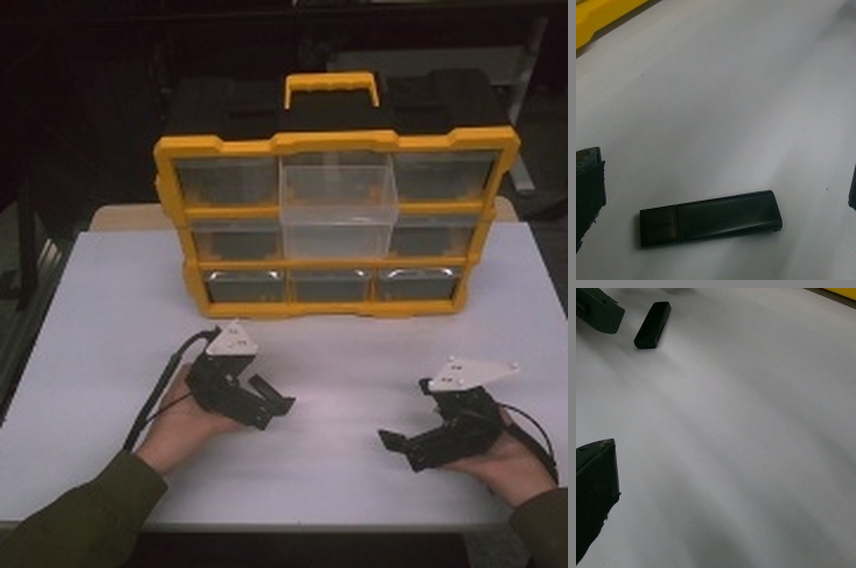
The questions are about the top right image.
The z-distance from the camera to the small black USB stick seen at (710,217) is 0.11 meters.
The actual length of the small black USB stick seen at (710,217) is close to 0.06 meters.
